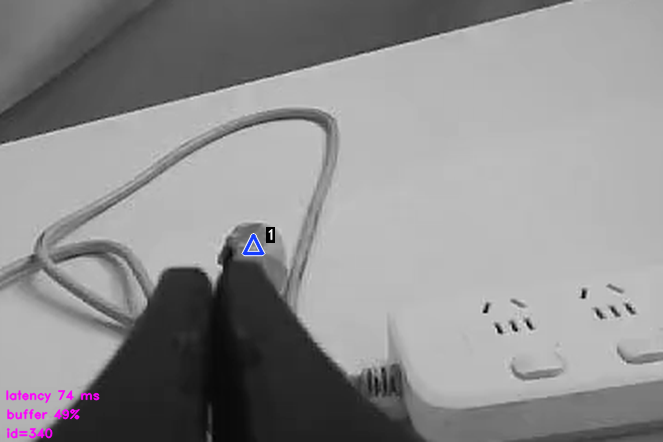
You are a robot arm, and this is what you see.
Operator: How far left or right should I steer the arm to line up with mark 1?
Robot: 23 mm to the right
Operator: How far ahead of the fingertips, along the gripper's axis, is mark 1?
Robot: 313 mm
